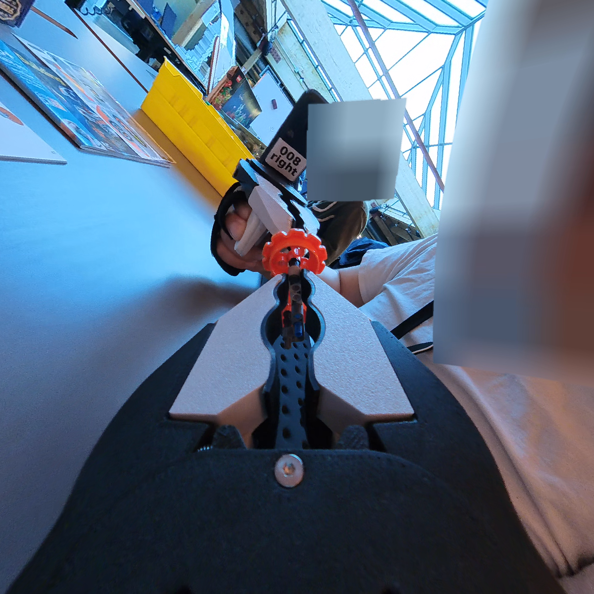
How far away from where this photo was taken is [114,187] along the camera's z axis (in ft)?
0.840

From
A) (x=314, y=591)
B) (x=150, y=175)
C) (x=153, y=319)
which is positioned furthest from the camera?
(x=150, y=175)

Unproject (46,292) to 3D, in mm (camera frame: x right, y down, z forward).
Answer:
(-139, -2, 138)

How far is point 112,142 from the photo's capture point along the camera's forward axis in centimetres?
30.5

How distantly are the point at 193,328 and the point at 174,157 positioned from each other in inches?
16.44

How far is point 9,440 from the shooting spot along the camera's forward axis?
3.71 inches

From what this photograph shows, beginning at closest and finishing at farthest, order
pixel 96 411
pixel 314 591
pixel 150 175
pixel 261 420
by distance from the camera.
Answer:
pixel 314 591
pixel 261 420
pixel 96 411
pixel 150 175

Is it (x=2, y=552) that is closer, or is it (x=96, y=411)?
(x=2, y=552)

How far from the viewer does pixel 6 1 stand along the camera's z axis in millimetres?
267

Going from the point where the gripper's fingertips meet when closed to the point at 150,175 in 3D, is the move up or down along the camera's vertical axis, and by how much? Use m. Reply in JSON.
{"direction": "up", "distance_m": 0.151}

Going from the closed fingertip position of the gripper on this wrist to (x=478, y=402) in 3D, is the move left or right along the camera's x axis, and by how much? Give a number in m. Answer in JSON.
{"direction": "right", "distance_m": 0.162}

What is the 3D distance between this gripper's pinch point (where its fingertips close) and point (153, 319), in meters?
0.117

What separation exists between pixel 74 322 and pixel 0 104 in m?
0.210

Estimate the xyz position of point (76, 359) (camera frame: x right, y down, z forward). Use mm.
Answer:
(-114, 33, 129)

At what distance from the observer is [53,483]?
0.097 m

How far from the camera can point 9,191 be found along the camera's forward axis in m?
0.159

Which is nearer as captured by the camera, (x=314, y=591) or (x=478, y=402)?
(x=314, y=591)

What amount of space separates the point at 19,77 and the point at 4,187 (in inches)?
6.60

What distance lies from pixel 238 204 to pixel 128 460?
0.196 m

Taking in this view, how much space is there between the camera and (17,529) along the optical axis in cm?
8.4

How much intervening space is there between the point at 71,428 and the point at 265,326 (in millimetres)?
101

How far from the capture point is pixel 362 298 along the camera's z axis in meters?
0.456

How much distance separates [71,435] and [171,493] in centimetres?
10.0

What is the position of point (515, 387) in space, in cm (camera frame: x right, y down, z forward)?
(19.9, 8.3, 22.8)

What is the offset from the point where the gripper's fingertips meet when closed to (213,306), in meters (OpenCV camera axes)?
(-0.088, 0.024, 0.111)

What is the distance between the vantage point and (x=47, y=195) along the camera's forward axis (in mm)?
181

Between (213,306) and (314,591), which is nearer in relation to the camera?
(314,591)
